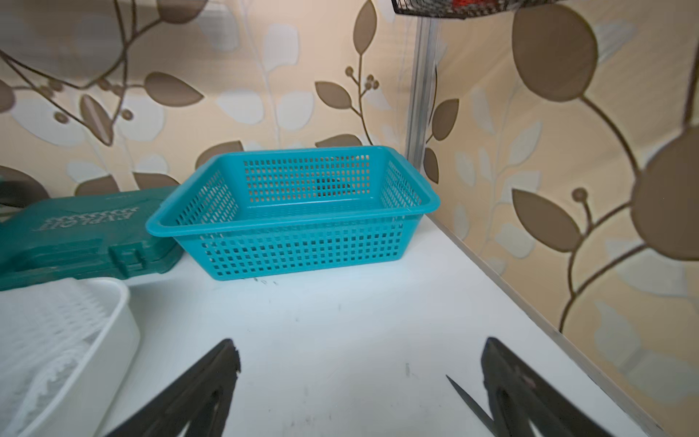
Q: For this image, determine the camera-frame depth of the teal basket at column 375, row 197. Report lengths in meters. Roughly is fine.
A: About 0.54 m.
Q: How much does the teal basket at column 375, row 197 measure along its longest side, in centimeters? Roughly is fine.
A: About 36 cm.
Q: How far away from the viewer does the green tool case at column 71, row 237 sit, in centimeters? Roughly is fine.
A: About 34 cm.
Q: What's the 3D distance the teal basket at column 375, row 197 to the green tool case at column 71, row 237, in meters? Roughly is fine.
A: About 0.49 m.
